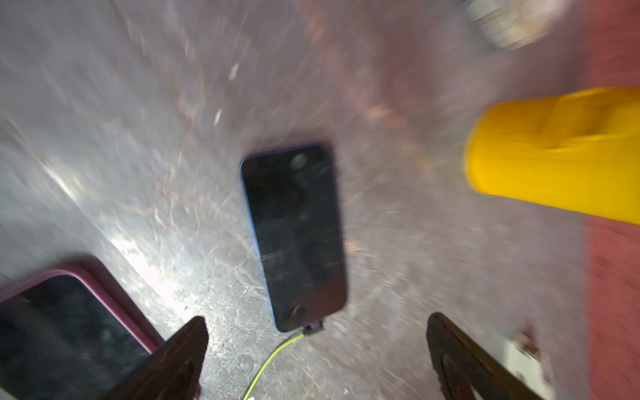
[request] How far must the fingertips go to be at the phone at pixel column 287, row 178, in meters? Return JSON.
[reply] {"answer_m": 0.101}
